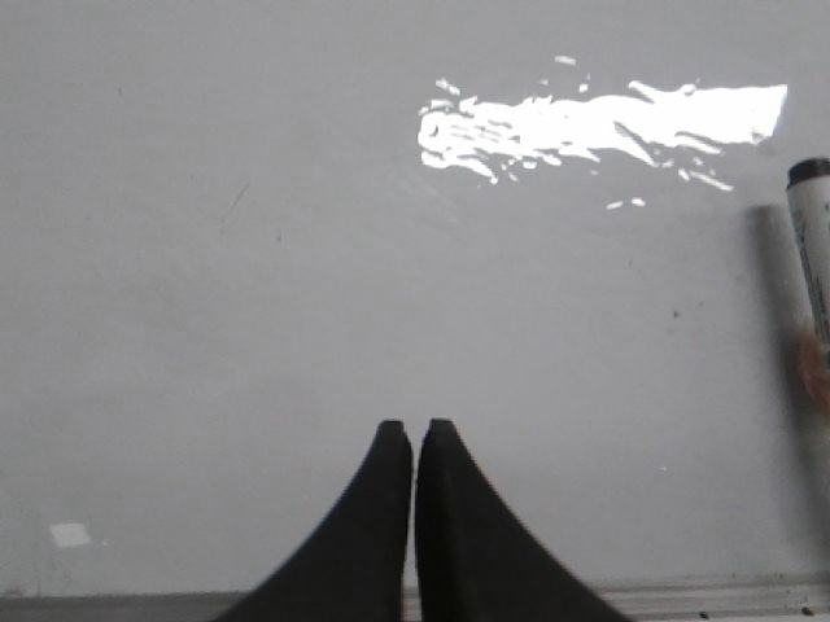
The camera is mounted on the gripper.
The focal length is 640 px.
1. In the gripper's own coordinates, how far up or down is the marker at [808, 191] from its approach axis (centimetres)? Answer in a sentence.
The gripper should go 2.7 cm up.
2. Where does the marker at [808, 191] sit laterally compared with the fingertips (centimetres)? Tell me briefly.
Maybe 12.9 cm right.
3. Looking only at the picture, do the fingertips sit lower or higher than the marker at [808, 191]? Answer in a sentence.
The fingertips are lower in the picture.
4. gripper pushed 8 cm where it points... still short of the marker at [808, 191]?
yes
